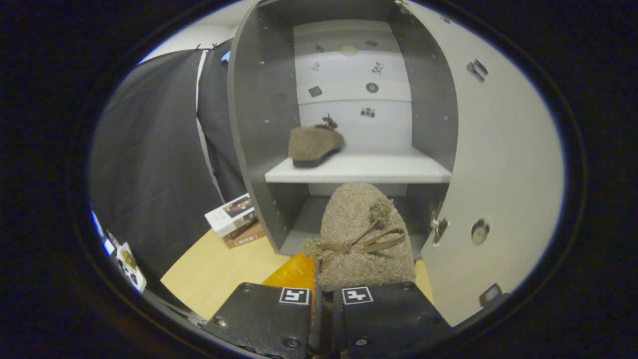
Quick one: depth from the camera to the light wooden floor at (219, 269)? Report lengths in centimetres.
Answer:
approximately 39.8 cm
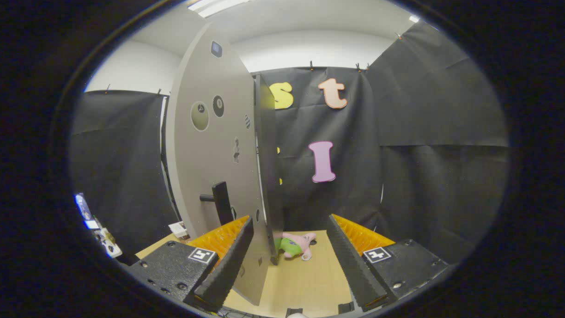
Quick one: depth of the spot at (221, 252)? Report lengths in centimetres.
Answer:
approximately 8.2 cm
